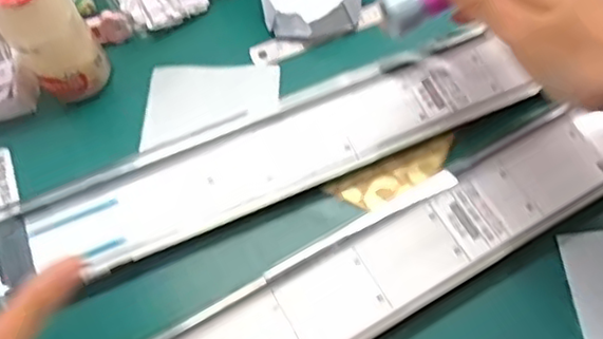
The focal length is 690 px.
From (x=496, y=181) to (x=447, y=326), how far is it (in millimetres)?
90

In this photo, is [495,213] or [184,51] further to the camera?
[184,51]

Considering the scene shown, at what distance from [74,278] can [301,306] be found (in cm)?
11.6

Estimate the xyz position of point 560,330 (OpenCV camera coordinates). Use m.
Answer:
(0.134, 0.083, 0.352)

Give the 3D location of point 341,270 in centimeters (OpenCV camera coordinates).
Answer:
(2.2, 5.5, 37.6)

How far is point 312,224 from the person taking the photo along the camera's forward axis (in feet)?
1.286

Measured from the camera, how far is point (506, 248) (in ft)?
1.228

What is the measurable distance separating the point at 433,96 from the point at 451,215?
8.1cm

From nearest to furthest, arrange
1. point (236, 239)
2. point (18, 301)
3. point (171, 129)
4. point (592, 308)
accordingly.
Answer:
point (18, 301), point (592, 308), point (236, 239), point (171, 129)

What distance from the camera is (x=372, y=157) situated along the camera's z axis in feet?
1.345

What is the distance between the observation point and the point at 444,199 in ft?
1.278

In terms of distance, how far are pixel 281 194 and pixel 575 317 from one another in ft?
0.565

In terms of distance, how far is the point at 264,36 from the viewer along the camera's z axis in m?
0.463

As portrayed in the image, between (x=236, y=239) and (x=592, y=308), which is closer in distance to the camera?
(x=592, y=308)

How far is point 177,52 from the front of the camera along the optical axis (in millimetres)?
470

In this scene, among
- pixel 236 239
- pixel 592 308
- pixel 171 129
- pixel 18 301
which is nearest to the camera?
pixel 18 301

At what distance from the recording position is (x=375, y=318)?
36.2 cm

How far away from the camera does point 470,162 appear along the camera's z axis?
398 millimetres

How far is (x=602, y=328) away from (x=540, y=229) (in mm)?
60

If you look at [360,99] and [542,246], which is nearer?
[542,246]

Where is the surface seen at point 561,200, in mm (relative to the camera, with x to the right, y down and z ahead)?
(147, 17, 383)

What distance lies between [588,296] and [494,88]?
13.6cm

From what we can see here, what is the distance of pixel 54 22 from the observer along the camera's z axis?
0.405 metres
